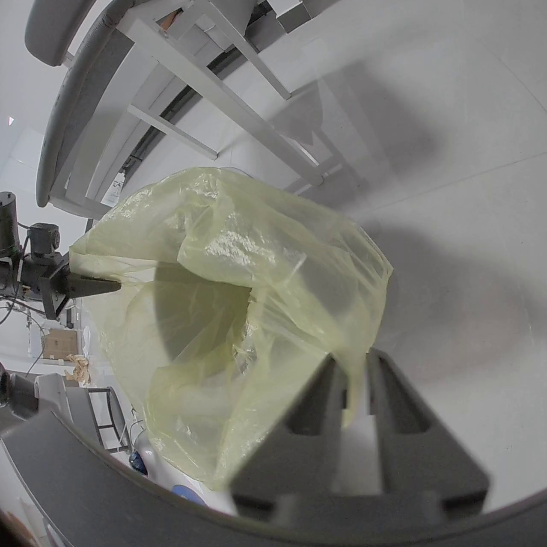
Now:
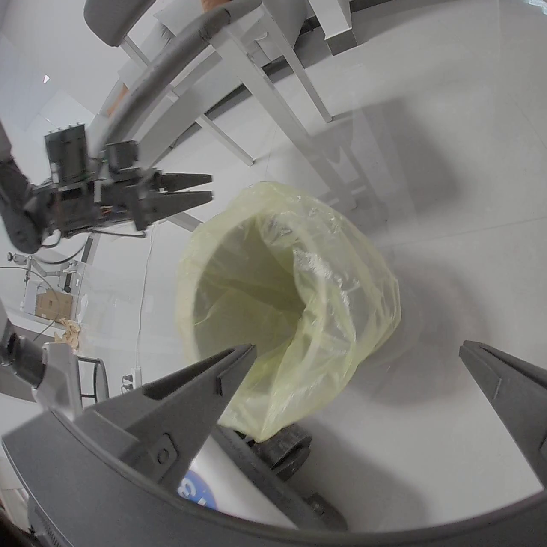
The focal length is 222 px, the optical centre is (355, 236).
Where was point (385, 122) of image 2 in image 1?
[348, 86]
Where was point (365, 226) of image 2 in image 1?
[339, 196]
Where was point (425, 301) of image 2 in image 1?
[416, 267]
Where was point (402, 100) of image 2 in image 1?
[362, 62]
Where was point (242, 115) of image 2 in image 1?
[203, 111]
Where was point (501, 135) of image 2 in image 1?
[474, 79]
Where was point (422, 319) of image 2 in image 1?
[416, 288]
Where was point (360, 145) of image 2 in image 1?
[323, 114]
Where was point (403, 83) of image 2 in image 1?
[362, 46]
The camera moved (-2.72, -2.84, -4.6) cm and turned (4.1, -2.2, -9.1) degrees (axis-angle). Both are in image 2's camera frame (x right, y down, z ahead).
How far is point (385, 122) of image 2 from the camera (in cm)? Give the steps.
Same point in image 1: (348, 86)
Lens distortion: too large to triangulate
Depth by eye ≈ 59.8 cm
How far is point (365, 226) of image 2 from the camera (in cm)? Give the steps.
Same point in image 1: (339, 196)
Lens distortion: small
Corrected for the turn = (339, 196) rotated by (-4.1, 2.2, 9.1) degrees = (353, 211)
Shift in y = 211 - 226 = -15 px
Pixels from centre = 211 - 236 = -25 px
Depth = (focal length × move down - pixels from centre × move ahead) / shift = (222 × (-2.84) - (-25) × (-4.6)) / (-15) = (-630.48 - 115) / (-15) = -745.48 / (-15) = 49.7 cm
